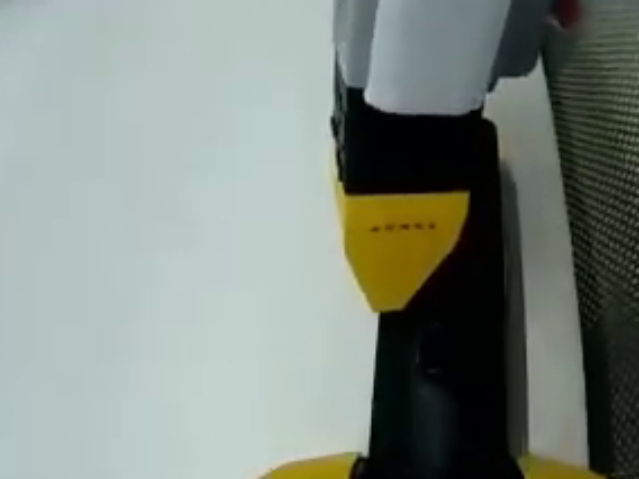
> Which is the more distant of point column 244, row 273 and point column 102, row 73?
Point column 102, row 73.
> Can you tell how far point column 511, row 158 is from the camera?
Approximately 165mm.
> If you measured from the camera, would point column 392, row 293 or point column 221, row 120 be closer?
Point column 392, row 293.
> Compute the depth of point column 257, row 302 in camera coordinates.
Approximately 163mm.
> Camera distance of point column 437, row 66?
Approximately 63mm.
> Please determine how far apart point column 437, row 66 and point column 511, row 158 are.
Approximately 117mm.
